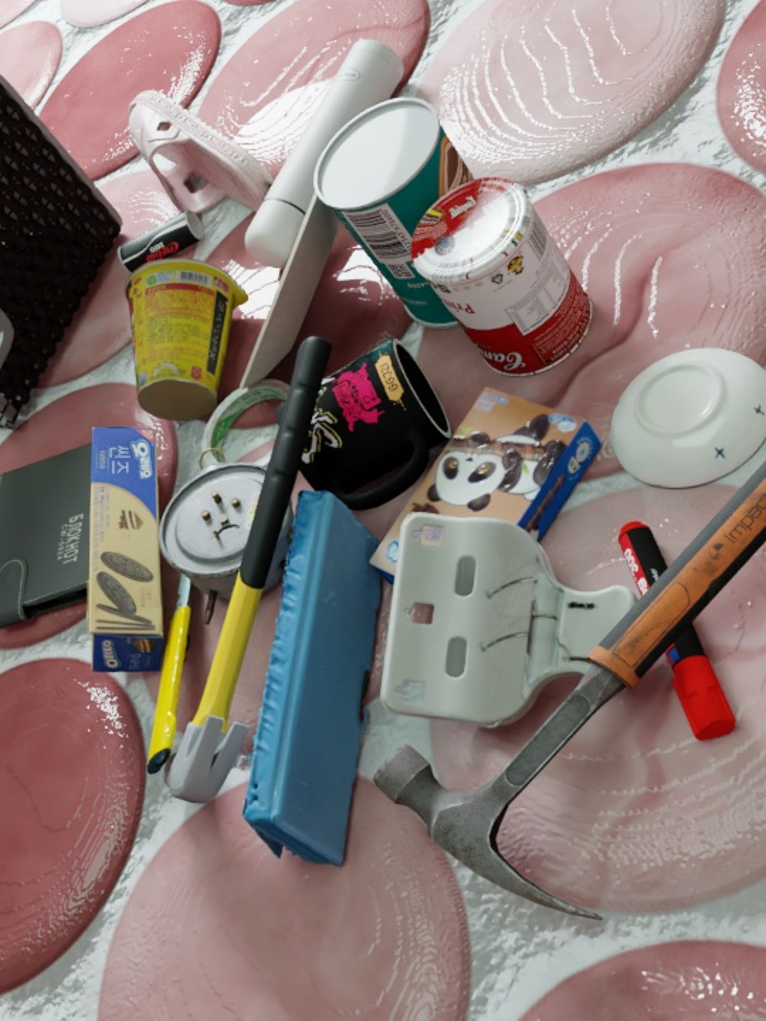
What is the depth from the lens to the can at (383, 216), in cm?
96.8
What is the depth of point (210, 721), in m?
0.856
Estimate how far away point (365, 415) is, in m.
0.886
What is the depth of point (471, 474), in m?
0.854
